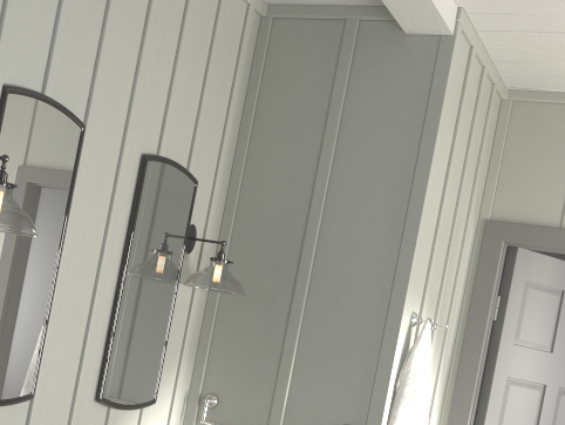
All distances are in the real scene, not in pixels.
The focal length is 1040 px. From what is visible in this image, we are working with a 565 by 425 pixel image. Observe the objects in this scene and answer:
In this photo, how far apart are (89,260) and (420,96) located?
1420 millimetres

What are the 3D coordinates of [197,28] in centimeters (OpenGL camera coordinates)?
(-30, 64, -371)

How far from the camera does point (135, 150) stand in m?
3.40

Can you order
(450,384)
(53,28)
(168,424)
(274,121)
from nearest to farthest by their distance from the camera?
1. (53,28)
2. (168,424)
3. (274,121)
4. (450,384)

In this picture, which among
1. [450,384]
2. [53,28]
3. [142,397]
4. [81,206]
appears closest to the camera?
[53,28]

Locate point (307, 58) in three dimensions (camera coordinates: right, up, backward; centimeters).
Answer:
(9, 59, -412)

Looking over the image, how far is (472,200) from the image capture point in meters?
4.59

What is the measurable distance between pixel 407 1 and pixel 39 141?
143 cm

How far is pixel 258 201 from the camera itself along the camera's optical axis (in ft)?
13.4

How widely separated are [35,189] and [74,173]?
197mm

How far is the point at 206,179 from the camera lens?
12.9 ft

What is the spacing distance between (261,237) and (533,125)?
1.46 meters

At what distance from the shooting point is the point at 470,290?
188 inches

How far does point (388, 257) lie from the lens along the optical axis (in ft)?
12.7

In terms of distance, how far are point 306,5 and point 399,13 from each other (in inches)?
19.1

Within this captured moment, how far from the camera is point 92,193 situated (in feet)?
10.4

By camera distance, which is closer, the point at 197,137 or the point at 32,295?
the point at 32,295

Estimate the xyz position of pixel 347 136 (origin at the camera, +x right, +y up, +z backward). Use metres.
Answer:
(0.23, 0.28, -4.01)

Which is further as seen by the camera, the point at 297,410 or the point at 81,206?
the point at 297,410

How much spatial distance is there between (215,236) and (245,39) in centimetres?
76

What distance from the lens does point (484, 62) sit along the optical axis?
14.4 ft

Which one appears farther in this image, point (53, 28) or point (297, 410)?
point (297, 410)

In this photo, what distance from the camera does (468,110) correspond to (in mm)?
4322
